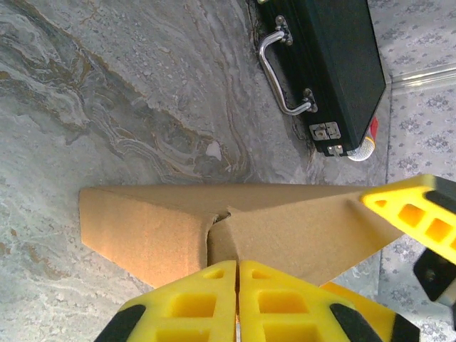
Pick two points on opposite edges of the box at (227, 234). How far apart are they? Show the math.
Actual size ≈ 23.0 cm
Edge pixels: (82, 236), (401, 233)
Size in the image = √((401 − 82)² + (236 − 233)²) = 319 px
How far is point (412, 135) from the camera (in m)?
0.780
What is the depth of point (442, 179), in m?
0.145
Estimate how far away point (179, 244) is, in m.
0.114
